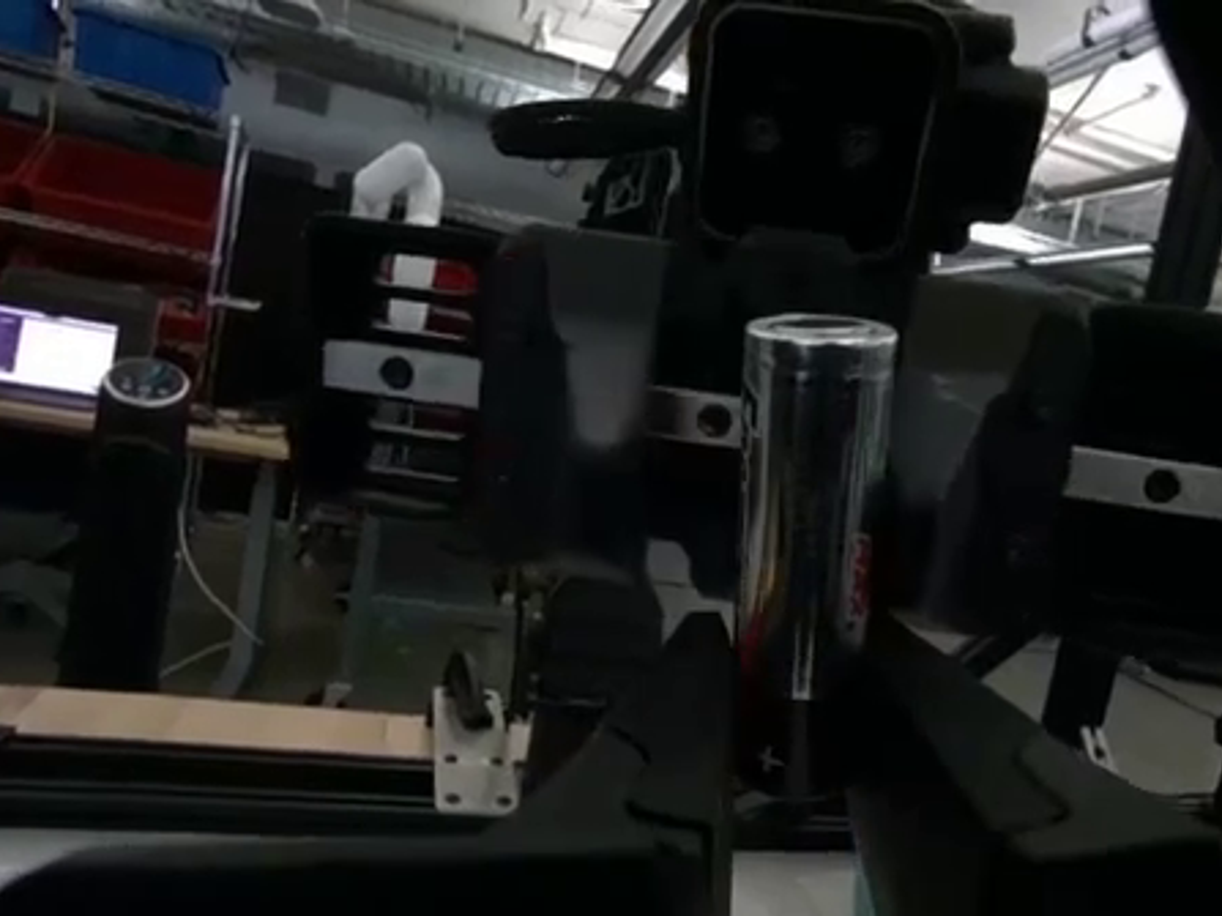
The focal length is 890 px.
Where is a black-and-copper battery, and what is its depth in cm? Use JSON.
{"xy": [816, 406], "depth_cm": 8.1}
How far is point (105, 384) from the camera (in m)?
1.36
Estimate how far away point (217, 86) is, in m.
3.38
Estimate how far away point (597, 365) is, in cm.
15.6
